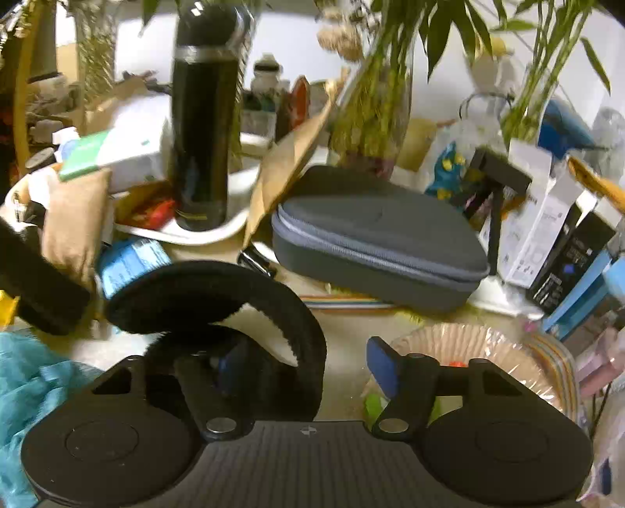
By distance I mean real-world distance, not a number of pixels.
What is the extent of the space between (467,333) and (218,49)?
33.2 cm

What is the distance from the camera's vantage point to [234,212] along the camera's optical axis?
0.33 m

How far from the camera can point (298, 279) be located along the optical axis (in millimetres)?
289

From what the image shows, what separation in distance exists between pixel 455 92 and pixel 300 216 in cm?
77.2

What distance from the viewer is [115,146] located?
0.25 m

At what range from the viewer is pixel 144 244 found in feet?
0.88

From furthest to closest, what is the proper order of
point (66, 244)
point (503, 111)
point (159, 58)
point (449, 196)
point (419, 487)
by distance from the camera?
point (159, 58) → point (503, 111) → point (449, 196) → point (66, 244) → point (419, 487)

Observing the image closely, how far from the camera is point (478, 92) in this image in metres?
0.64

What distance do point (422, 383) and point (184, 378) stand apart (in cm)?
6.8

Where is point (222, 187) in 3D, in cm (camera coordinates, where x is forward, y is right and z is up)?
(29.0, -9.2, 8.8)

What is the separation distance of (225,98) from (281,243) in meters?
0.14

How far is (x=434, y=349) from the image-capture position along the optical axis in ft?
0.79

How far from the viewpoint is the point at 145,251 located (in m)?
0.26

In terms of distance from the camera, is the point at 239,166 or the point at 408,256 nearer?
the point at 408,256

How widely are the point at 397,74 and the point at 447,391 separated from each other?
38.7cm

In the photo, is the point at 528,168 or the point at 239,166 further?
the point at 239,166

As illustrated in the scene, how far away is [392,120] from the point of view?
13.93 inches

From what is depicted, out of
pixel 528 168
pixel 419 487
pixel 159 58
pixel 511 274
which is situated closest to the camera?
pixel 419 487

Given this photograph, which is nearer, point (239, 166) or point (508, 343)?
point (508, 343)

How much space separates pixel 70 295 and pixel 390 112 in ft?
1.38

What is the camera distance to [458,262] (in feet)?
0.75

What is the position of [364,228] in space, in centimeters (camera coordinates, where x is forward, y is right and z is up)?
(23.7, 4.5, 3.6)

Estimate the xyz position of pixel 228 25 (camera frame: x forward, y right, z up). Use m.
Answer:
(0.162, -0.063, 0.193)
